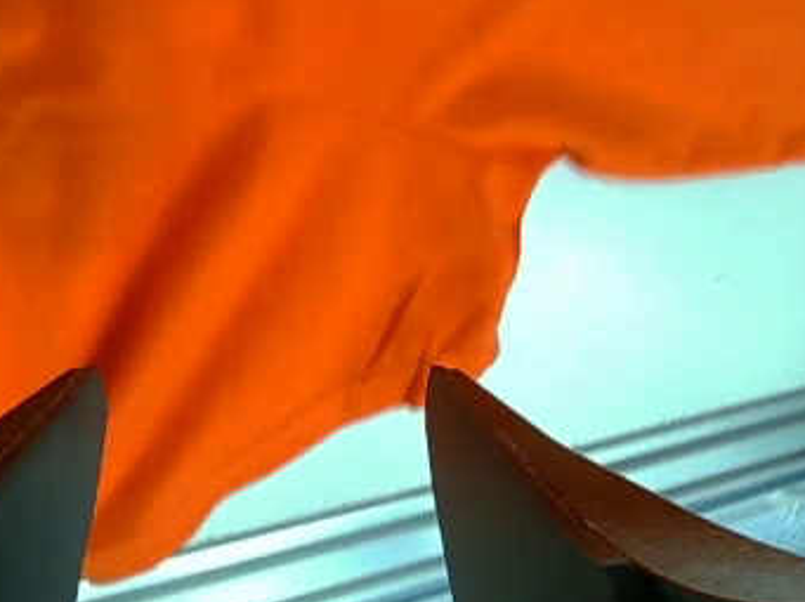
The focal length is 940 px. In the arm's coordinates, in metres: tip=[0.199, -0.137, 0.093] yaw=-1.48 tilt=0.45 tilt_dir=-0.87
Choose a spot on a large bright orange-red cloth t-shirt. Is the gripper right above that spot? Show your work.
Large bright orange-red cloth t-shirt: at (149, 31)
Where the gripper would land: (121, 140)
Error right in the image ≈ 0.008 m
Error up in the image ≈ 0.024 m
Image right, in the arm's axes = (cos(yaw), sin(yaw)) = (cos(-1.48), sin(-1.48)) = (0.091, -0.996)
Image up, in the arm's axes = (-sin(yaw), cos(yaw)) = (0.996, 0.091)
Move = error right × image right + error up × image up = 0.008 × (0.091, -0.996) + 0.024 × (0.996, 0.091) = (0.025, -0.006) m
Goal = tip + move = (0.199, -0.137) + (0.025, -0.006) = (0.224, -0.143) m
Length of the move = √(0.025² + (-0.006)²) = 0.026 m
Lined up (within 0.02 m)? 0.026 ≥ 0.02, so no
